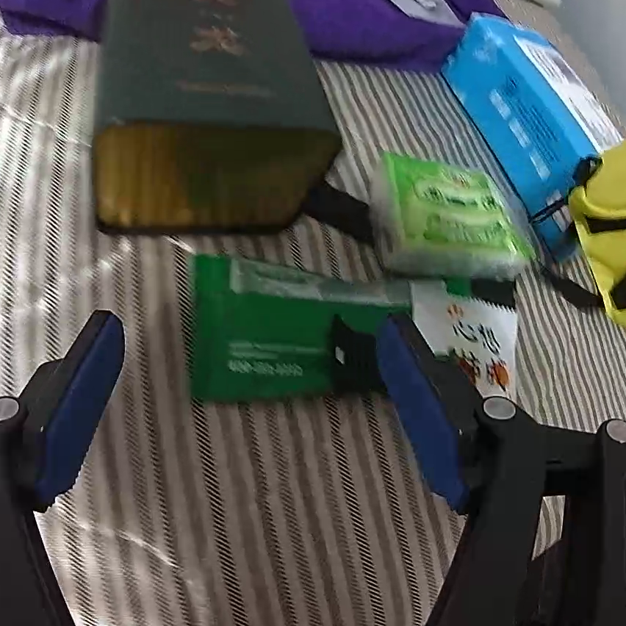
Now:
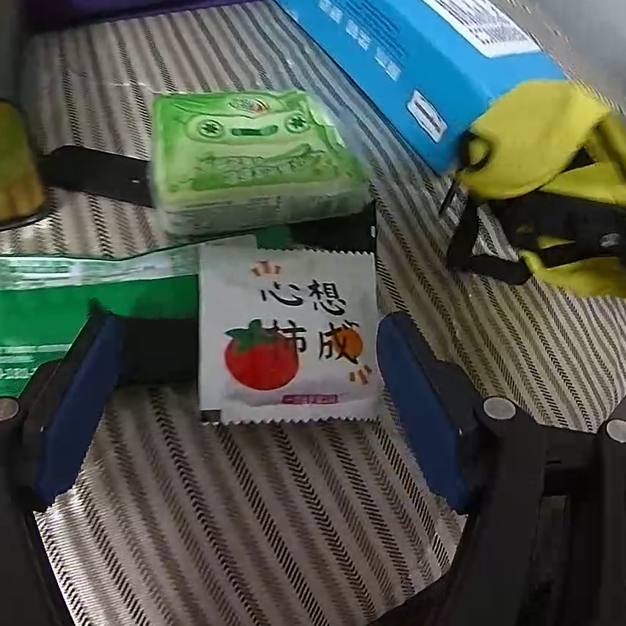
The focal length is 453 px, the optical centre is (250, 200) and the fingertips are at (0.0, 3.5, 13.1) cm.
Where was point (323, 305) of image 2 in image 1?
[488, 345]
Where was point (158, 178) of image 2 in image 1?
[396, 224]
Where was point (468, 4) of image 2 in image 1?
[602, 126]
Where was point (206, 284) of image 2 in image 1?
[418, 315]
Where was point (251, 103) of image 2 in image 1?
[457, 177]
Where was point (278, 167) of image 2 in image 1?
[479, 235]
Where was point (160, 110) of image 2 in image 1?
[393, 167]
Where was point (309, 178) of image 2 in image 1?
[498, 247]
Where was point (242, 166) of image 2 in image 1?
[458, 228]
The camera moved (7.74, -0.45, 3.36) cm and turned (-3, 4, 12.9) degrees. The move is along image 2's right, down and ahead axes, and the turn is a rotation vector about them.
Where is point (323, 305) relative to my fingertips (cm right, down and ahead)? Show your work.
In image 1: (488, 345)
Lens distortion: too large to triangulate
Estimated depth ≈ 14.7 cm
Right of the camera = (x - centre x) * depth / focal length = (323 - 250) * 14.7 / 453 = 2.4 cm
Down from the camera = (y - centre y) * depth / focal length = (305 - 200) * 14.7 / 453 = 3.4 cm
Offset = (right, down, depth) - fingertips = (2.4, 3.4, 14.7) - (0.0, 3.5, 13.1) = (2.4, -0.1, 1.6) cm
Between the fingers? no
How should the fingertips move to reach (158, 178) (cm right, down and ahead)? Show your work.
In image 1: (396, 224)
Lens distortion: small
With the camera's turn undone = (396, 224) rotated by (3, -4, -12.9) degrees = (361, 171)
Disparity in x = 361 - 158 = 203 px
Pixels from centre = 361 - 250 = 111 px
Depth = (focal length * move right - pixels from centre * move ahead) / disparity = (453 * 7.74 - 111 * 3.36) / 203 = (3506.22 - 372.96) / 203 = 3133.26 / 203 = 15.4 cm
Right of the camera = (x - centre x) * depth / focal length = (158 - 250) * 15.4 / 453 = -3.1 cm
Down from the camera = (y - centre y) * depth / focal length = (178 - 200) * 15.4 / 453 = -0.7 cm
Offset = (right, down, depth) - fingertips = (-3.1, -0.7, 15.4) - (0.0, 3.5, 13.1) = (-3.1, -4.2, 2.3) cm
Between the fingers? no
